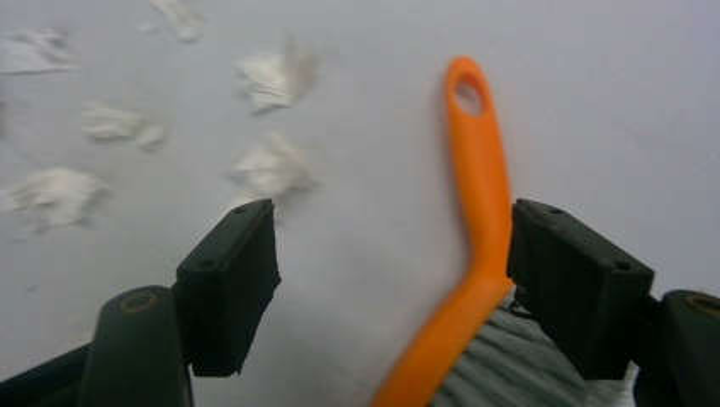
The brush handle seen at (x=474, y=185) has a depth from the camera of 6.5 inches.
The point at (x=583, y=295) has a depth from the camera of 2.8 inches.
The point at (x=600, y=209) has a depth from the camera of 6.9 inches.
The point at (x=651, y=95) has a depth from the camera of 7.5 inches.
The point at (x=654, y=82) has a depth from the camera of 7.6 inches.
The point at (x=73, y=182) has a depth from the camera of 7.0 inches.
